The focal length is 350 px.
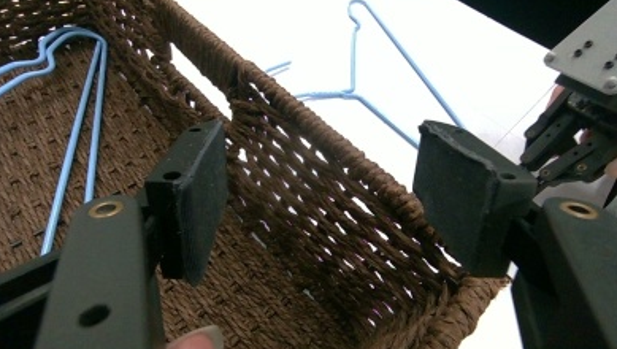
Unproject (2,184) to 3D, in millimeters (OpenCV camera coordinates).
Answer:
(-203, 7, 222)

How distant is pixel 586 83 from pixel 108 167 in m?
0.332

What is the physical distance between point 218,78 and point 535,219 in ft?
0.556

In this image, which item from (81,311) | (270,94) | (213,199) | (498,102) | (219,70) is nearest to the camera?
(81,311)

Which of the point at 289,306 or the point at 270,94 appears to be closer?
the point at 270,94

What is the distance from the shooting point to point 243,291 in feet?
0.701

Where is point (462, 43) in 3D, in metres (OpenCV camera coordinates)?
(0.216, -0.184, 0.488)

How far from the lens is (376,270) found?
16.4 centimetres

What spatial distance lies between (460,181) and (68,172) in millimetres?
252

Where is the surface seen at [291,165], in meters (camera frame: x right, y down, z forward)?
(-0.009, -0.005, 0.182)

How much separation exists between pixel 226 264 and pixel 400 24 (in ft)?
1.376

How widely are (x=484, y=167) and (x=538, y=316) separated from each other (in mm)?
33

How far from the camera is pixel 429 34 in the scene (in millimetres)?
486

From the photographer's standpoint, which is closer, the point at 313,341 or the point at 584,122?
the point at 313,341

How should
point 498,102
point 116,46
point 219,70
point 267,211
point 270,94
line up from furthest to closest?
point 498,102 > point 116,46 > point 267,211 > point 219,70 > point 270,94

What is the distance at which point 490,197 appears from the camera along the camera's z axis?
0.078 m

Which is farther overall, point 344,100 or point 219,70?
point 344,100

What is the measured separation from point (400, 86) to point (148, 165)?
27.9 centimetres

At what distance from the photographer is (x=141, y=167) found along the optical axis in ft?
0.829

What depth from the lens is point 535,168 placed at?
0.948ft

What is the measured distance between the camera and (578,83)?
0.235 m

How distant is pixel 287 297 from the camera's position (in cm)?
21.7

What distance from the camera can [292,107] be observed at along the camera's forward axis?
164mm
